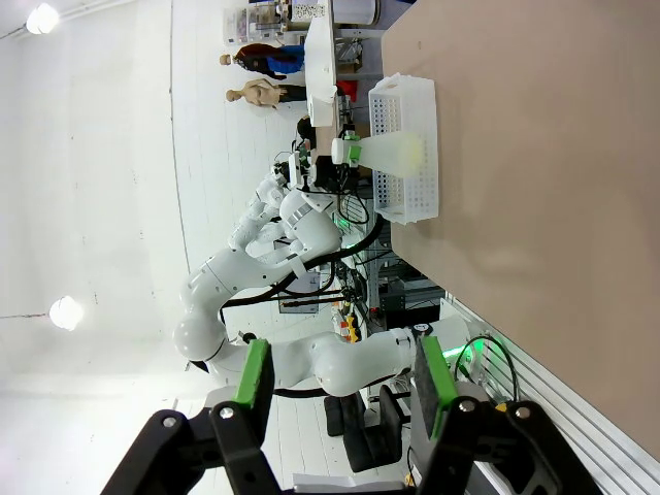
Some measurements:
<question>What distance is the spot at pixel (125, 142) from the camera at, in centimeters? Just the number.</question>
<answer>421</answer>
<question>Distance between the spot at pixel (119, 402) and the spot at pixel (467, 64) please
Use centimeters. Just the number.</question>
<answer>451</answer>
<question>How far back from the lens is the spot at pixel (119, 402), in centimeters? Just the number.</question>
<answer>356</answer>
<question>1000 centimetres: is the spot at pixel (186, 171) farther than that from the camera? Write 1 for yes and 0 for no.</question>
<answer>0</answer>
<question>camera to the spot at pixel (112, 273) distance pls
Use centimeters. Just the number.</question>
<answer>451</answer>
